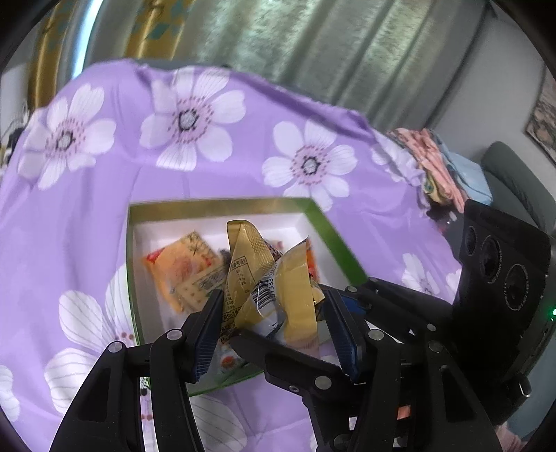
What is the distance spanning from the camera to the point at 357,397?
59 mm

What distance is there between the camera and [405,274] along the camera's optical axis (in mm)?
416

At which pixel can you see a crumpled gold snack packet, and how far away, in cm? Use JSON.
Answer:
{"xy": [271, 278], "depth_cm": 9.9}

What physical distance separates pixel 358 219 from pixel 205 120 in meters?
0.407

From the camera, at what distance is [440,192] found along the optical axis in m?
0.581

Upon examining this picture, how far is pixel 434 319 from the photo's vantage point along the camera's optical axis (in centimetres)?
10.1

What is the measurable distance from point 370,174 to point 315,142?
17.8 cm

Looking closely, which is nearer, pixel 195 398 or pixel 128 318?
pixel 195 398

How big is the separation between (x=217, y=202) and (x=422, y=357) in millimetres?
255

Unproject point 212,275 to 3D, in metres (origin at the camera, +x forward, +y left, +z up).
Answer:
(0.217, 0.068, -0.040)

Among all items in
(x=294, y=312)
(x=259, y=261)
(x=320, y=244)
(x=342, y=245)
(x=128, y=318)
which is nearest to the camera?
(x=294, y=312)

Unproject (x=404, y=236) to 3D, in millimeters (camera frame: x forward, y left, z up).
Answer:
(565, -389, 3)

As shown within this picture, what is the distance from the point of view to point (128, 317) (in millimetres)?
182

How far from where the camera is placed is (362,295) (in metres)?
0.125

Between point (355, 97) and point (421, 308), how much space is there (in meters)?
1.089

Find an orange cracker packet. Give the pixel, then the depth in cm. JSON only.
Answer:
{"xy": [181, 268], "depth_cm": 21.8}

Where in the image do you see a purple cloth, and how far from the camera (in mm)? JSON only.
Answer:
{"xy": [244, 167], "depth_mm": 448}

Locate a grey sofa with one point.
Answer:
(510, 174)

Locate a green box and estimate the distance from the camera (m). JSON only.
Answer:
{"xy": [326, 232], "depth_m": 0.322}

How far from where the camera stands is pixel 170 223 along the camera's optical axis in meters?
0.246

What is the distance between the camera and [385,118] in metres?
0.967
